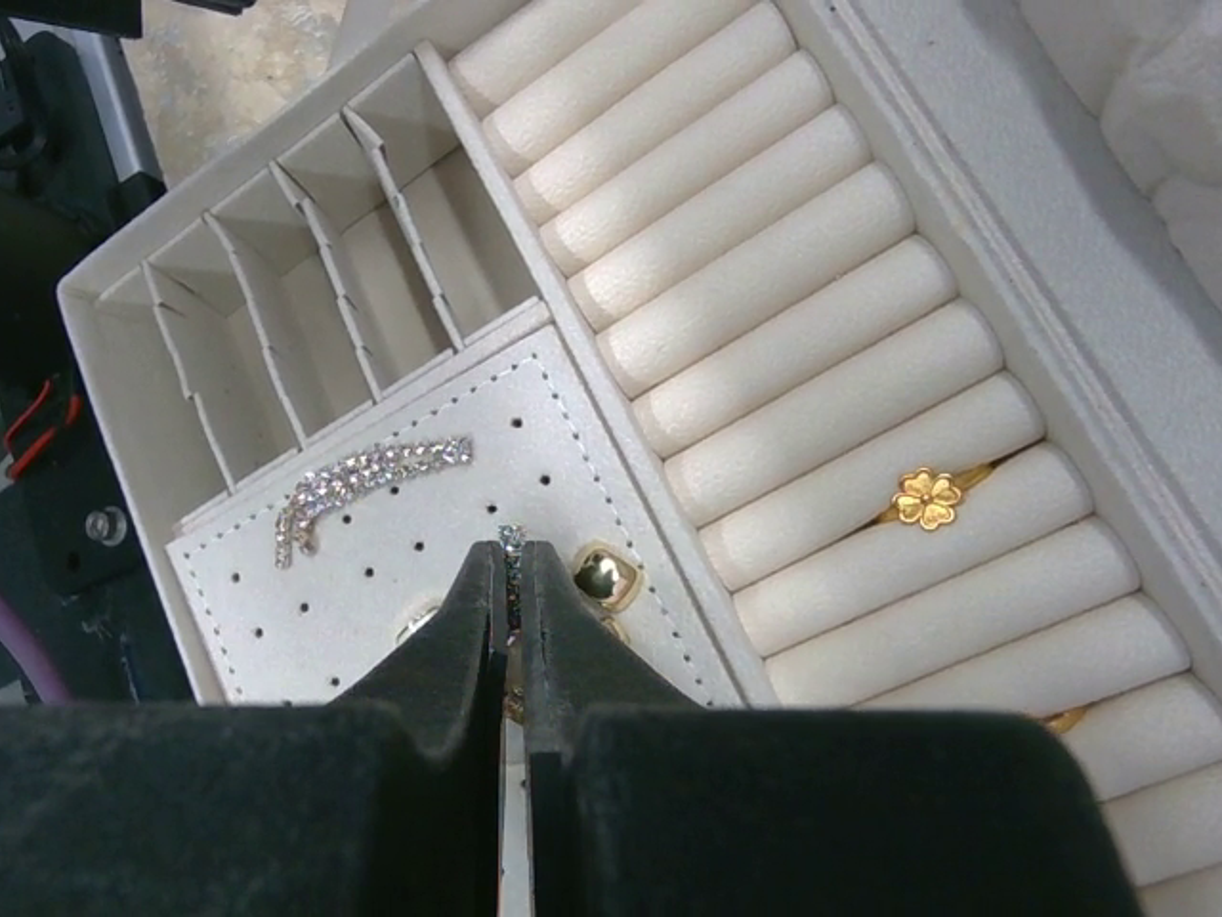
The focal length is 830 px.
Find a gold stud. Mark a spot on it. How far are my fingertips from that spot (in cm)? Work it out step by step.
Where the fingertips would meet: pixel (514, 557), depth ≈ 15.0 cm
Gold stud: pixel (606, 574), depth ≈ 14.8 cm
Ahead = object depth - fingertip depth = 14.8 - 15.0 = -0.2 cm
Right of the fingertips ≈ 1.6 cm
Down from the fingertips ≈ 0.3 cm
Distance = sqrt(ahead^2 + right^2 + down^2) = sqrt((-0.2)^2 + 1.6^2 + 0.3^2) = 1.6 cm
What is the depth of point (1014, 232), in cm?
12.6
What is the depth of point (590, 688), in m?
0.082
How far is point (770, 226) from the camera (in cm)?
15.1
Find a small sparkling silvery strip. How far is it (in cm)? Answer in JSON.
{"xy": [363, 472], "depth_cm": 16.4}
